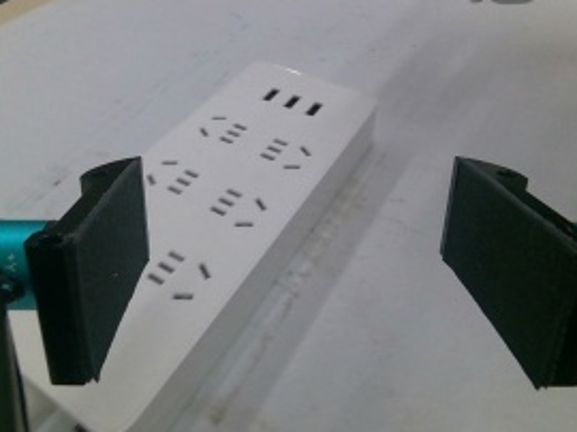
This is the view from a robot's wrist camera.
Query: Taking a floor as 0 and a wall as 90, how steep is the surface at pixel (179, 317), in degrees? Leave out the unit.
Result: 1
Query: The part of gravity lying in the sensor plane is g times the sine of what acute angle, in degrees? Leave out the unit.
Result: 41
